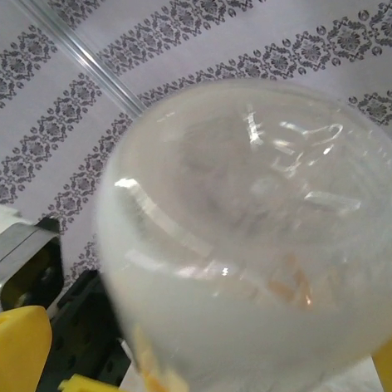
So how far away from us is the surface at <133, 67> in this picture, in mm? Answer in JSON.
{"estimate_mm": 758}

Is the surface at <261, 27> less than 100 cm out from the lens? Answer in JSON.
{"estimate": true}

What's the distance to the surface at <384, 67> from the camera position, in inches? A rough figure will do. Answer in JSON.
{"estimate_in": 18}

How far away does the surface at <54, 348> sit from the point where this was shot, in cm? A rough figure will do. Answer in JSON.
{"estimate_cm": 17}

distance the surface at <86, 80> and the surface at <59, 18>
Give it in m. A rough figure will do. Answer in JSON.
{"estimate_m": 0.14}

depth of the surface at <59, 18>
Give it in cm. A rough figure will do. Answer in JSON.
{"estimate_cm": 74}

